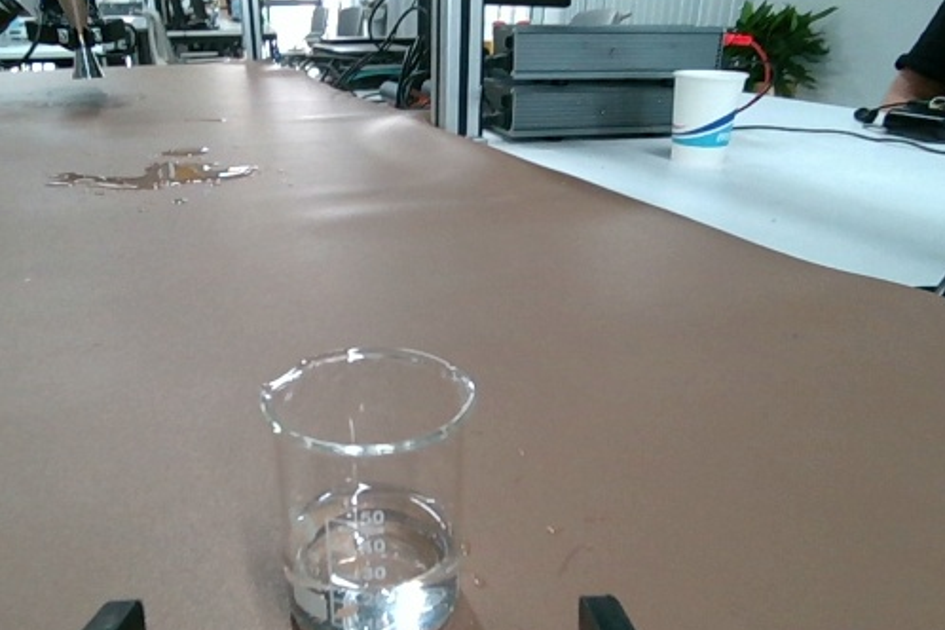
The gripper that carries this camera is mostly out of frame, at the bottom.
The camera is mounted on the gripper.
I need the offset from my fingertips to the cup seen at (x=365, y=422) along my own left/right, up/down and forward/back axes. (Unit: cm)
0.2 centimeters to the left, 3.5 centimeters up, 3.1 centimeters forward
